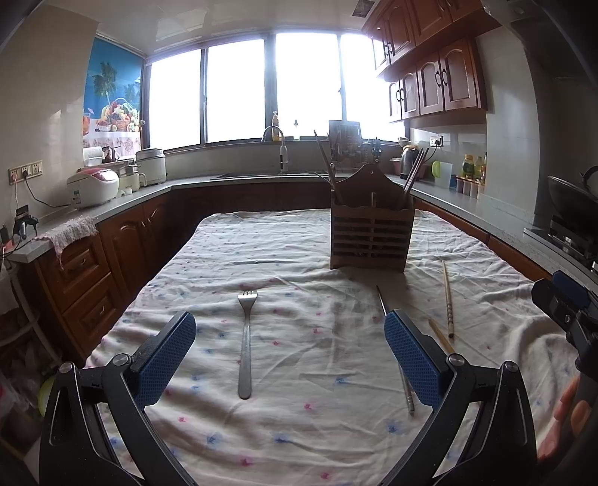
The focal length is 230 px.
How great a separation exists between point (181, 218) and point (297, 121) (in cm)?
123.4

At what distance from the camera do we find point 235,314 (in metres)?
0.294

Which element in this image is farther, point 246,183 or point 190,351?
point 246,183

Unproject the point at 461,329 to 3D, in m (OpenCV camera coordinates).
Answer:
(0.234, 0.113, 0.230)

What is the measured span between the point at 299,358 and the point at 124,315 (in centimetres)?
26.3

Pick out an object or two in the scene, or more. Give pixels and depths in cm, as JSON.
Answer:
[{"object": "fork", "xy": [246, 344], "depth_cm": 24.5}, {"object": "floral tablecloth", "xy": [299, 430], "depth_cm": 14.5}]

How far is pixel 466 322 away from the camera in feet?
0.784

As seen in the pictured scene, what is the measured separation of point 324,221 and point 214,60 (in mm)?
2188

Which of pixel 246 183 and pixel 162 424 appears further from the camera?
pixel 246 183

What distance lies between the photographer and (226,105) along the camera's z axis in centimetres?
185.4

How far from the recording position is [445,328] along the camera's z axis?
0.783 ft

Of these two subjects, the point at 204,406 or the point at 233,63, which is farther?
the point at 233,63

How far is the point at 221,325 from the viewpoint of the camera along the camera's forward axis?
0.897 feet

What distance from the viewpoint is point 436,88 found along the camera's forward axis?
3.015 feet

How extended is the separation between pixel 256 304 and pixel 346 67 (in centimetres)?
231.5

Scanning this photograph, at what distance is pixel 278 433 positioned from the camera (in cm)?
14.3

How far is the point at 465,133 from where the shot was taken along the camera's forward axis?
1056 mm

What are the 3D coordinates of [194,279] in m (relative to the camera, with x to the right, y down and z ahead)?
(-0.161, 0.060, 0.376)
